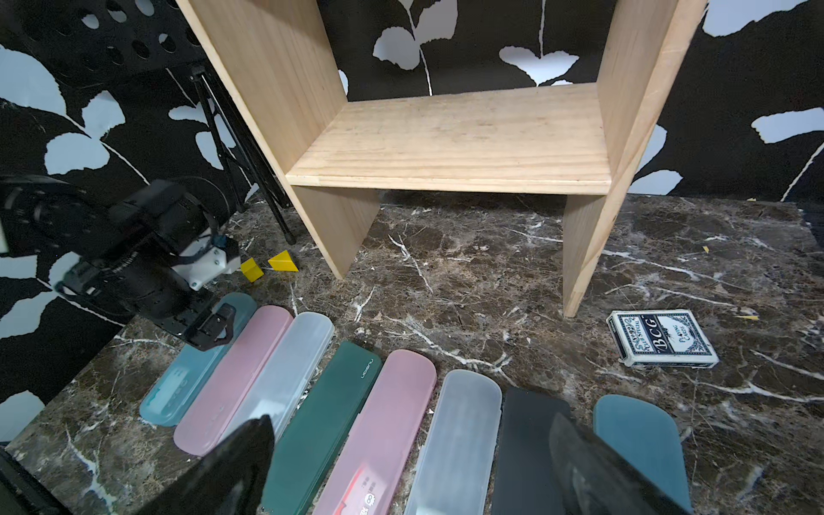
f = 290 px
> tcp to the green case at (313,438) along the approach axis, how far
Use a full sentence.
In the pointing direction, the distance still to close between the jaws and the green case at (313,438) is 16.9 cm.
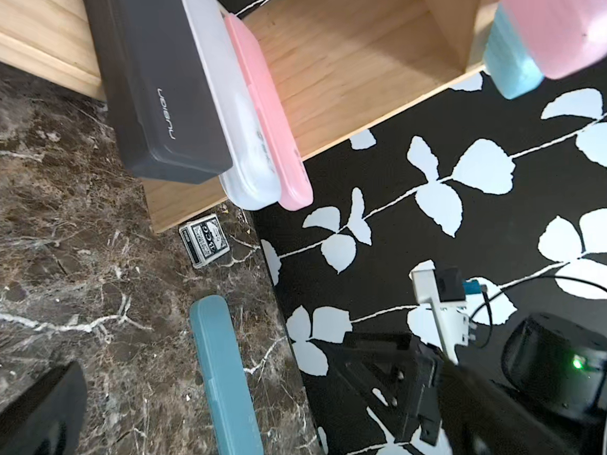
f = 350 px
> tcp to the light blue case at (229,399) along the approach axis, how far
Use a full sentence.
In the pointing direction, the distance still to close between the jaws and the light blue case at (229,399) is 23.3 cm.
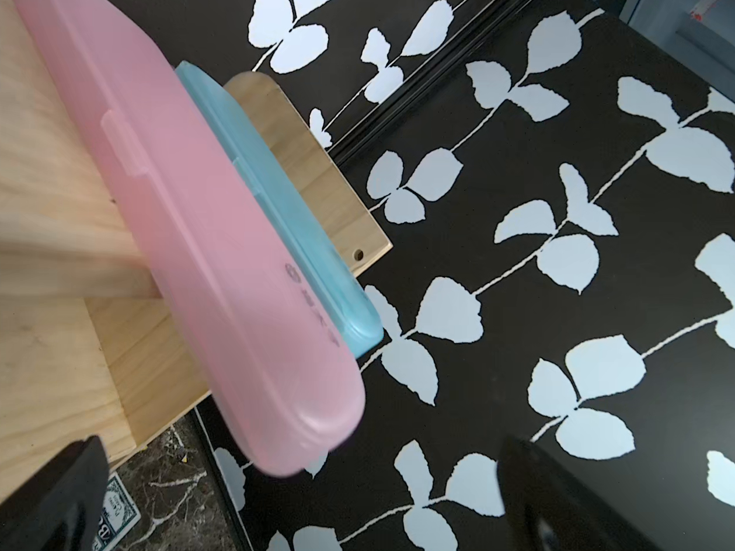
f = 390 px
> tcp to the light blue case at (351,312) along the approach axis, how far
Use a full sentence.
In the pointing direction, the distance still to close between the jaws and the light blue case at (351,312) is 10.8 cm.
